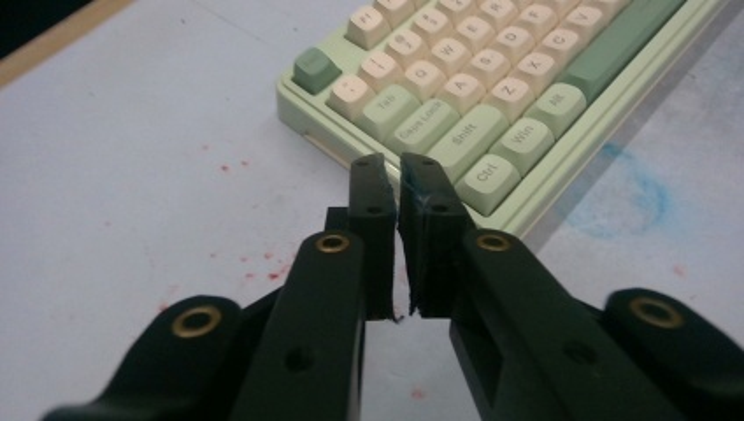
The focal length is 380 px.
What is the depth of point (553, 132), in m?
0.156
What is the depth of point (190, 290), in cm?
18.0
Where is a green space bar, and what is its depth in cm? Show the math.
Position in the image: (600, 62)
Opposite edges: (607, 28), (634, 53)
Span in pixels = √((634 − 607)² + (53 − 28)²) = 37 px
Actual span ≈ 1.7 cm
Distance = focal length × actual span / span in pixels = 380 × 1.7 / 37 = 17.5 cm
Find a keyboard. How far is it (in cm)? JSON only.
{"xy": [493, 85], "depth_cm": 17.2}
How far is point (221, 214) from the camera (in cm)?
19.9
